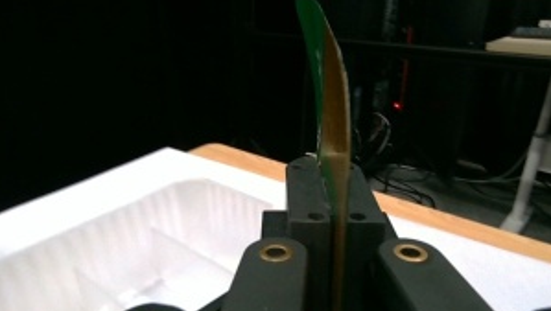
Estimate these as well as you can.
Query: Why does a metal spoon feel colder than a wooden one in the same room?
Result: Metal conducts heat away from your skin faster than wood does.
Query: Which is farther out, the point at column 8, row 120 or the tray at column 78, row 276?
Result: The point at column 8, row 120
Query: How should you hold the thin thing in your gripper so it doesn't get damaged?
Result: Grip it gently, without bending it.
Query: Need depth of the point at column 443, row 113 from the camera.
Result: 1769 millimeters
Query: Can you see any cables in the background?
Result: Yes, there are loose cables in the dark area on the right.
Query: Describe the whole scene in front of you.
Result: My black gripper is holding a thin, slightly curved item that is green on one side and tan on the other. Below it is a table with a wood-toned edge and a white surface, with a white compartmented tray on the left. The background is dark, with loose cables and a small red light on the right.
Query: i need the depth for the point at column 384, row 43
Result: 1166 millimeters
